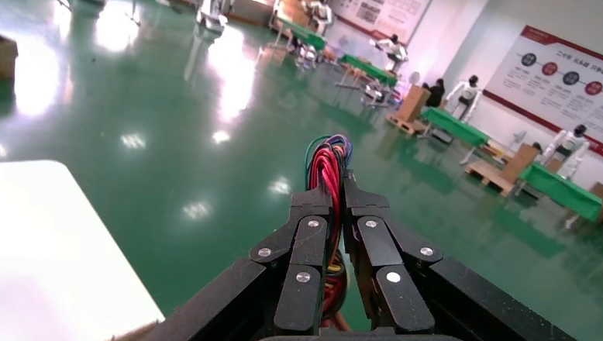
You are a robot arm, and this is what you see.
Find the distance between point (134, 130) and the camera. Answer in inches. I'd estimate 115.2 in.
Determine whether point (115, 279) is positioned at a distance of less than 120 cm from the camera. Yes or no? Yes.
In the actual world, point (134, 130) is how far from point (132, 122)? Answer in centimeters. ~15.2 cm
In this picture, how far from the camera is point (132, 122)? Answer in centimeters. Somewhere near 303.4 cm.
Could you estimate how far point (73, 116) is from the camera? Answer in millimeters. Approximately 2761 mm.
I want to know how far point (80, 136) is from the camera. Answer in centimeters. Looks like 257.7 cm.
